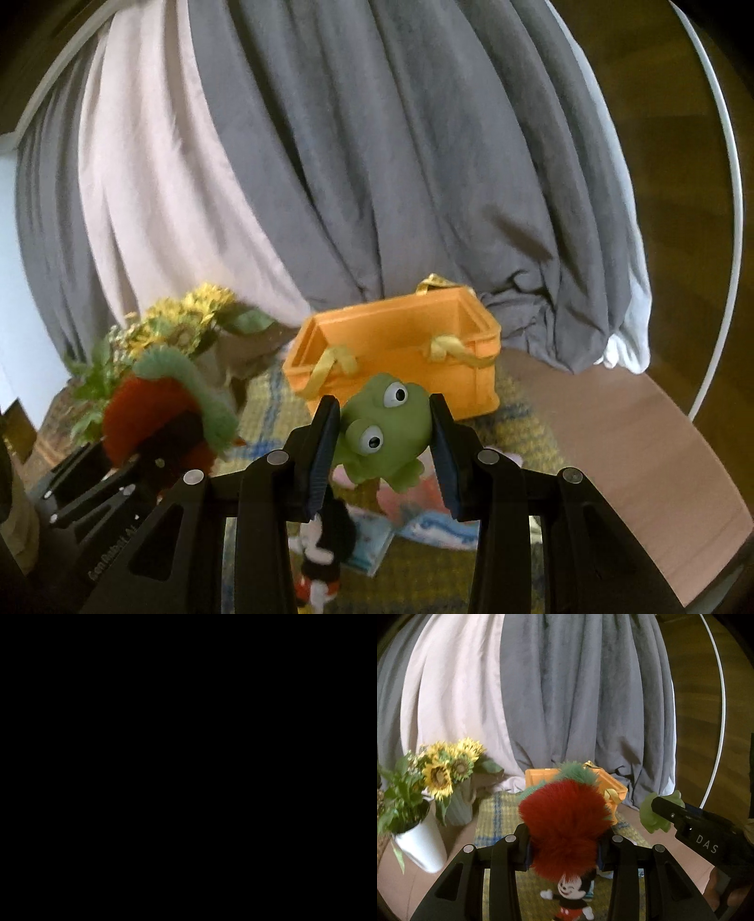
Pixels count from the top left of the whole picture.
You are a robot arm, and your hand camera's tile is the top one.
Measured from the camera, the green frog toy located at (385,437) is 10cm away.
The orange basket located at (401,359) sits 36cm from the camera.
Comparing the spot at (181,138) and the spot at (379,558), the smaller distance from the camera belongs to the spot at (379,558).
Looking at the spot at (426,500) and the spot at (519,203), the camera sits closer to the spot at (426,500).
The spot at (385,436) and the spot at (525,257) differ in depth, and the closer of them is the spot at (385,436).
The spot at (376,241) has a depth from the camera of 52cm.
